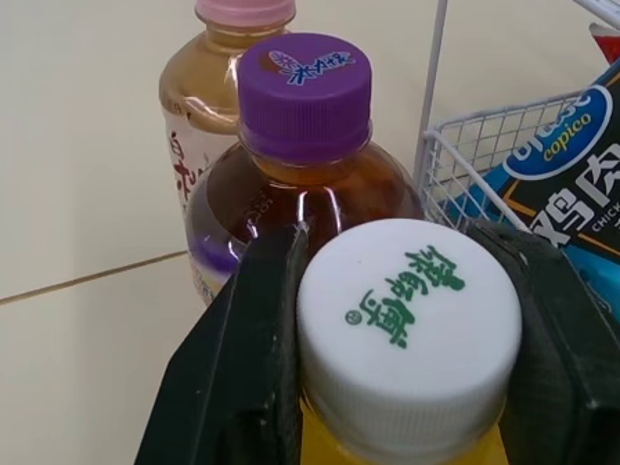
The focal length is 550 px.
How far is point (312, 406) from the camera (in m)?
0.08
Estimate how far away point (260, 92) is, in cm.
10.5
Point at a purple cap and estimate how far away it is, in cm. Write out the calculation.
Location: (303, 82)
Edge pixels: (240, 98), (370, 98)
Size in pixels = 370 - 240 = 130 px
True size ≈ 2.6 cm
Depth = focal length · true size / size in pixels = 550 · 2.6 / 130 = 11.0 cm
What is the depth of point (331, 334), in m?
0.07
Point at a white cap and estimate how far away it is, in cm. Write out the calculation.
Location: (411, 310)
Edge pixels: (301, 350), (519, 336)
Size in pixels = √((519 - 301)² + (350 - 336)²) = 218 px
True size ≈ 2.8 cm
Depth = focal length · true size / size in pixels = 550 · 2.8 / 218 = 7.1 cm
